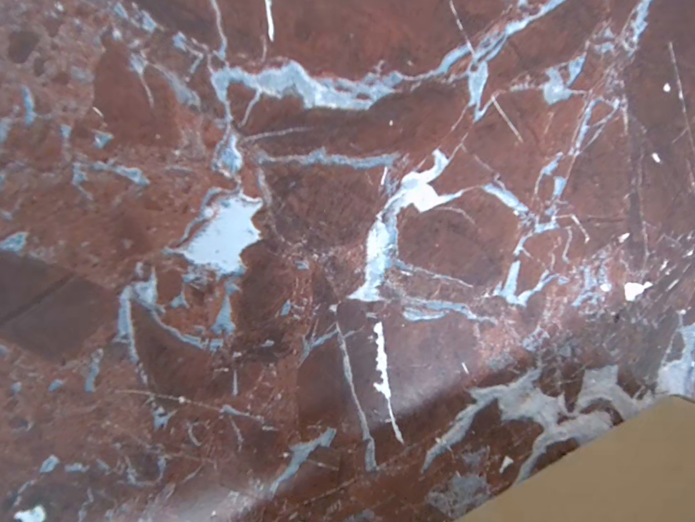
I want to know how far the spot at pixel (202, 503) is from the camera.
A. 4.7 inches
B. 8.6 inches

A. 4.7 inches

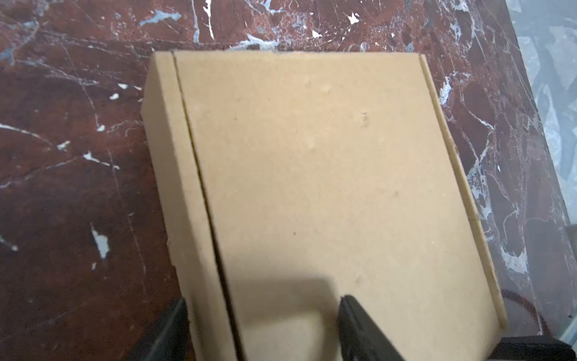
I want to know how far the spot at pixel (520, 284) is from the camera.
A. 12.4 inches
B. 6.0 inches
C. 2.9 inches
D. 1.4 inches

A. 12.4 inches

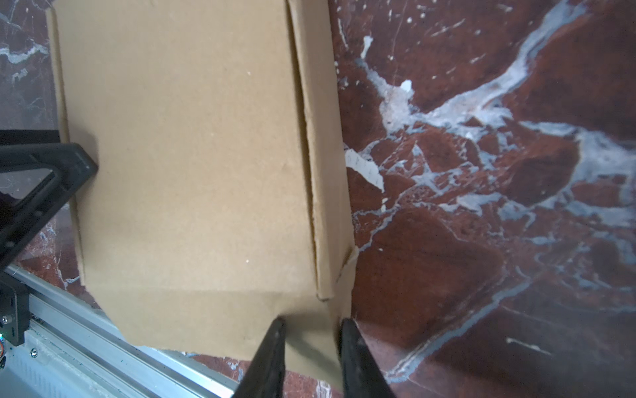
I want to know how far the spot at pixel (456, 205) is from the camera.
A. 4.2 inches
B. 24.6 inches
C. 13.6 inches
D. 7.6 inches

A. 4.2 inches

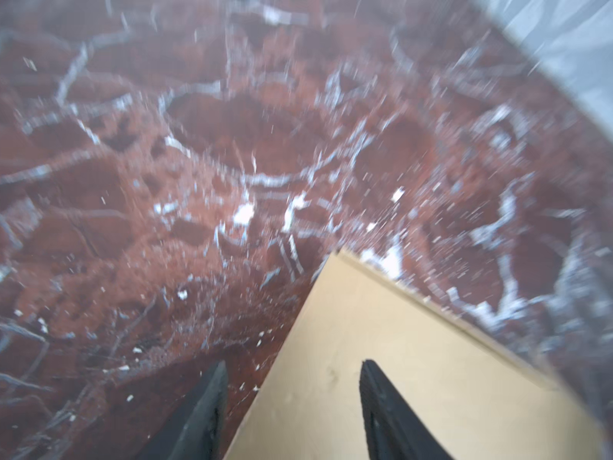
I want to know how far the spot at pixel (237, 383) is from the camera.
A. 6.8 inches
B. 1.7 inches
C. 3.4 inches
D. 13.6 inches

A. 6.8 inches

